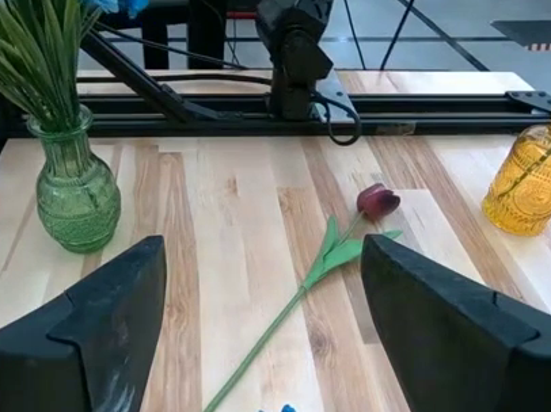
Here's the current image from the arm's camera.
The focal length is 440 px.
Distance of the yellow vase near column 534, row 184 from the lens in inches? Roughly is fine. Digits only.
16
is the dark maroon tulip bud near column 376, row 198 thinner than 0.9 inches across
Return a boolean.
false
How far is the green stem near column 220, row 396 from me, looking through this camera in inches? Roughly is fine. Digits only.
12
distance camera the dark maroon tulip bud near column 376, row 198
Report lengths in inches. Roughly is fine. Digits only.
17
